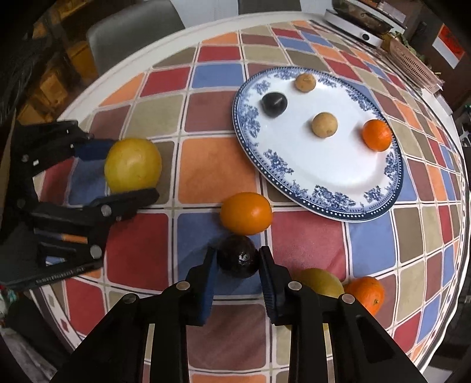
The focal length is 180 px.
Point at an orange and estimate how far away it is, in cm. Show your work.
Pixel: (246, 213)
Opposite edges: (220, 213), (272, 213)
Size in pixels = 272 − 220 = 52 px
Physical size ≈ 3.7 cm
Distance from the camera = focal length × physical size ÷ size in pixels = 180 × 3.7 ÷ 52 = 12.8 cm
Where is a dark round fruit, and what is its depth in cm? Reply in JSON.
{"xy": [238, 254], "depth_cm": 10.4}
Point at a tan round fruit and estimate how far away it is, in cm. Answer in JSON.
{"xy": [324, 125], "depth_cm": 15.4}
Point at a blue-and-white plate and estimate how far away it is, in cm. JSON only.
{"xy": [334, 176], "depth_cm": 15.9}
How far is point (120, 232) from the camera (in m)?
0.142
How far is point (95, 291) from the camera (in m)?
0.123
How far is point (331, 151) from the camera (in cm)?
16.7
